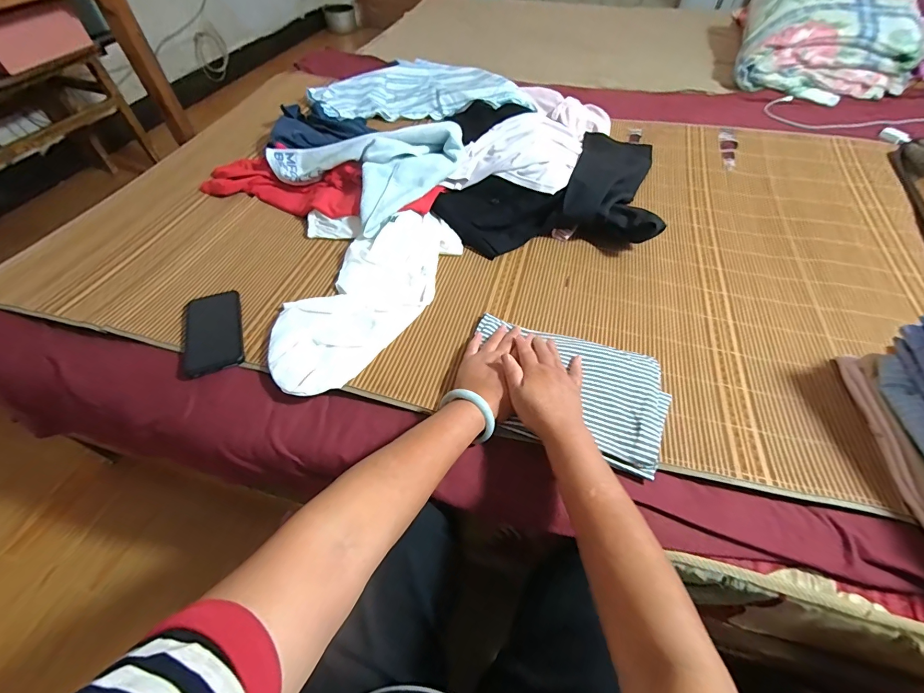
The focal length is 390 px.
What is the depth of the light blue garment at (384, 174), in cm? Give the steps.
Edges: (276, 177), (465, 147)
Real size ≈ 39.6 cm
Size in pixels = √((465 − 276)² + (177 − 147)²) = 191 px
Distance from the camera = focal length × real size / size in pixels = 390 × 39.6 / 191 = 80.9 cm
